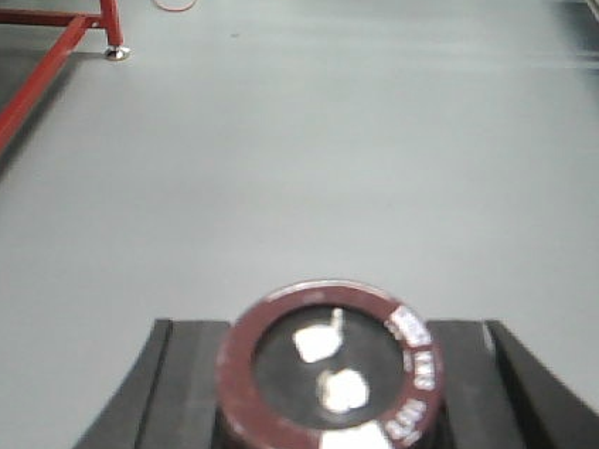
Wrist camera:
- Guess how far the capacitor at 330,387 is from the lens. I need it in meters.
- 0.101 m.
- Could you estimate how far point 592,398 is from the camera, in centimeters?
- 137.6 cm.
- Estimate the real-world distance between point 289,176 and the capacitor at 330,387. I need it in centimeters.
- 178.8 cm.
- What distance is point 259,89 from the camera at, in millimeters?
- 2191 mm.
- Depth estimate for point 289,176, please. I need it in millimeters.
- 1882 mm.
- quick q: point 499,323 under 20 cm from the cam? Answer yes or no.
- Yes.
